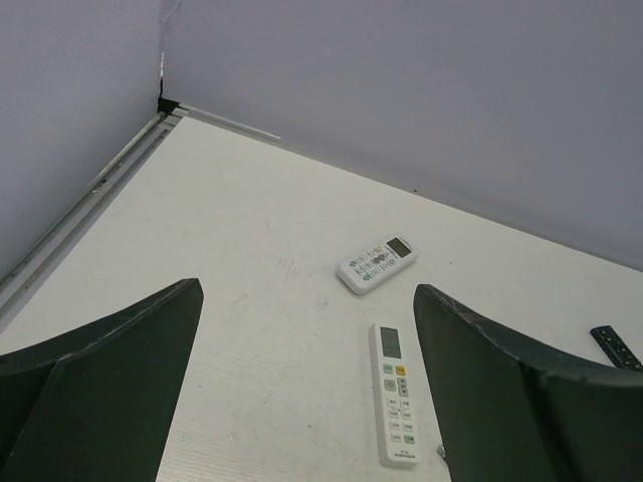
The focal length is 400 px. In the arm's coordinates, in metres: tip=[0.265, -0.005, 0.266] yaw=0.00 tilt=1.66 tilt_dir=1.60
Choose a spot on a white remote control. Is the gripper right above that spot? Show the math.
White remote control: at (396, 421)
Going straight down, the gripper lands at: (224, 474)
Gap right in the image ≈ 0.153 m
Gap up in the image ≈ 0.055 m
Image right, in the arm's axes = (cos(yaw), sin(yaw)) = (cos(0.00), sin(0.00)) = (1.000, 0.000)
Image up, in the arm's axes = (-sin(yaw), cos(yaw)) = (0.000, 1.000)
Move = gap right · image right + gap up · image up = 0.153 · (1.000, 0.000) + 0.055 · (0.000, 1.000) = (0.153, 0.055) m
New position = tip + move = (0.265, -0.005) + (0.153, 0.055) = (0.418, 0.050) m
Length of the move = √(0.153² + 0.055²) = 0.163 m
Lined up (within 0.02 m)? 0.163 ≥ 0.02, so no
